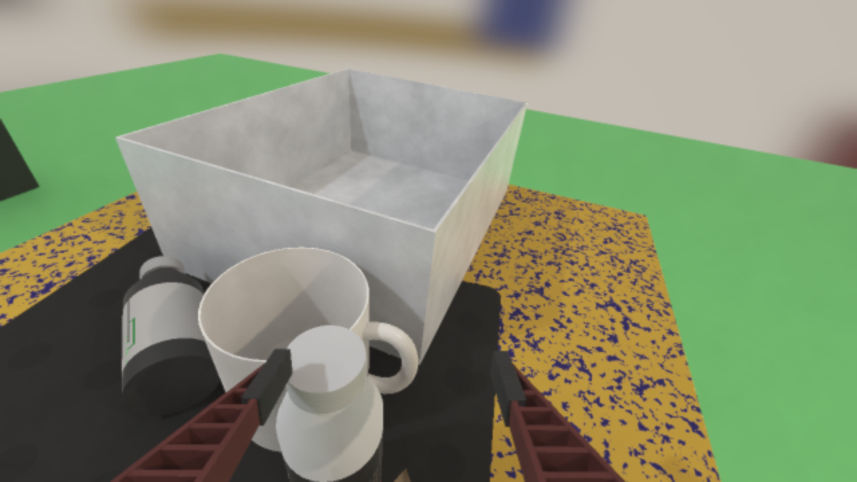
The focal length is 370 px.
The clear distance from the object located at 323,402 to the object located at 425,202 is 7.6 centimeters.
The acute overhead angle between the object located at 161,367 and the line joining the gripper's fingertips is 58°.
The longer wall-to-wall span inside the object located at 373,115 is 32.0 centimeters.
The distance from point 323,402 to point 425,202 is 37.0 centimeters.
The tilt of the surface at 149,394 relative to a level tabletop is 90°.
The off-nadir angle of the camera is 55°.
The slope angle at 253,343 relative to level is 89°.
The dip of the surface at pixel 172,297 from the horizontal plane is 20°.
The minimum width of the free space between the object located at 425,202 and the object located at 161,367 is 1.2 centimeters.
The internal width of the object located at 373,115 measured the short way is 25.1 centimeters.
